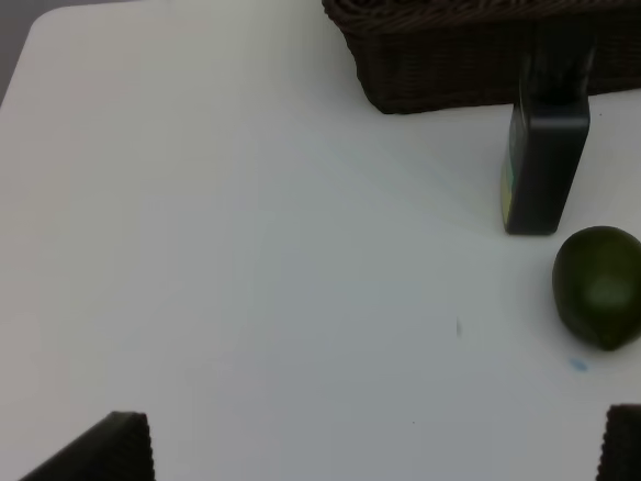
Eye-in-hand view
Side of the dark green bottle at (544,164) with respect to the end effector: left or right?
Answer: Right
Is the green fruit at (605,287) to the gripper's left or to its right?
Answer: Right
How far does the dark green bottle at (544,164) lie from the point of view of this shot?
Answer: ~38.8 cm
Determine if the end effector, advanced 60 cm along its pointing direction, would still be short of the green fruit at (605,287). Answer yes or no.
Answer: No
